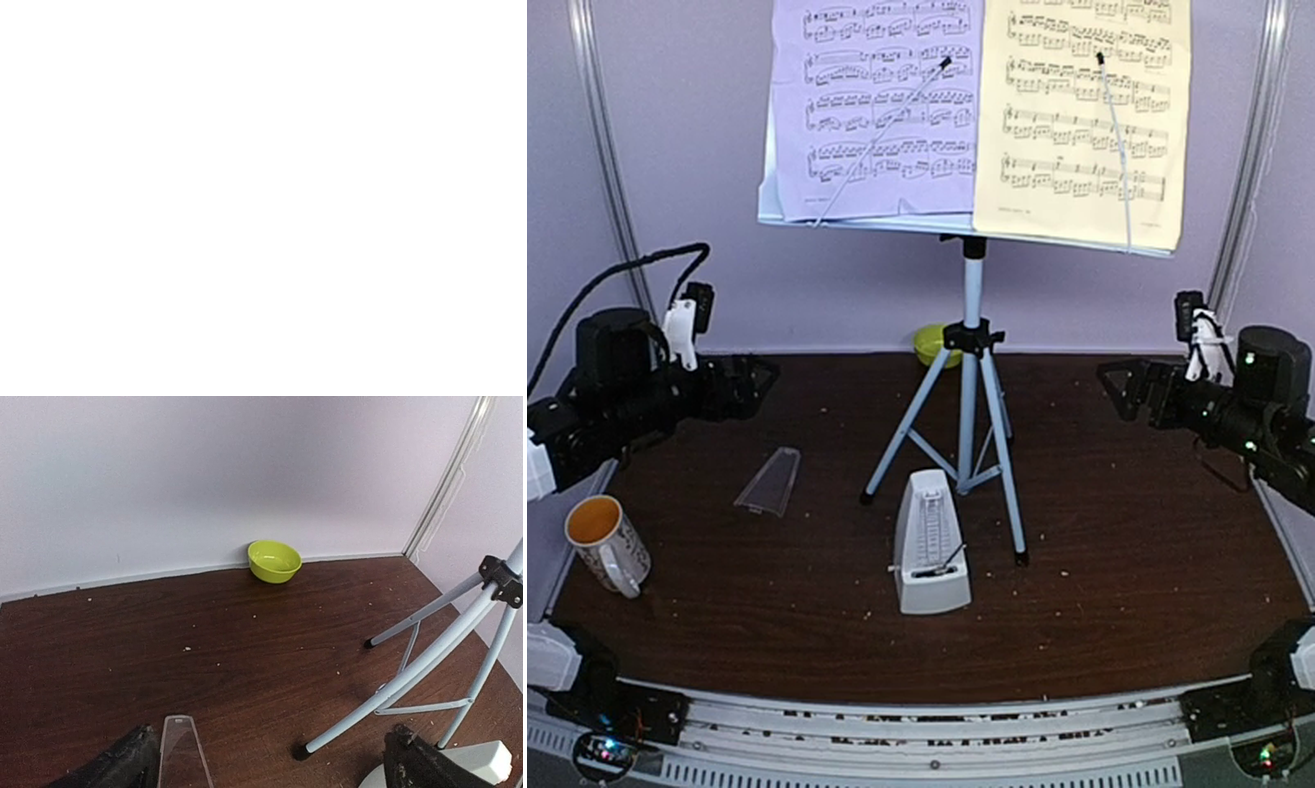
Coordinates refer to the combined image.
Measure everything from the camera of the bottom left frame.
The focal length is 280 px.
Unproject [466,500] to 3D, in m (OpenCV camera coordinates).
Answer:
(0.622, -0.287, 0.650)

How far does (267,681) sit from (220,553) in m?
0.295

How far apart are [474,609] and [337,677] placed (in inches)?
10.87

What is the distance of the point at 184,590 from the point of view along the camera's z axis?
1.677 feet

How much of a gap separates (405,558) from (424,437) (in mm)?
400

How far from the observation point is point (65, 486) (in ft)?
1.142

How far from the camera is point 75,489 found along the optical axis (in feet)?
1.184

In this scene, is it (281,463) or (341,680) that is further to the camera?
(281,463)

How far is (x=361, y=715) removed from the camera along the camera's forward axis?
0.878 ft

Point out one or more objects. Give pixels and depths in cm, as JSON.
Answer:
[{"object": "tripod legs", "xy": [393, 685], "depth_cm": 24.7}]

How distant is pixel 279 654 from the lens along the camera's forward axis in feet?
1.467

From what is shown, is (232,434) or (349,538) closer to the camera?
(232,434)

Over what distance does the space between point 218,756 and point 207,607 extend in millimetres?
262

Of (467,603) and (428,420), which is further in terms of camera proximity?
(467,603)

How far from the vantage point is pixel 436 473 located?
0.669 m

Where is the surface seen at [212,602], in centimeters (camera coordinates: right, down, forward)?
(-8.9, 1.9, 50.3)

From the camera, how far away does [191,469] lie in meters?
0.433

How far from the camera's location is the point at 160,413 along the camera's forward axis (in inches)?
13.59
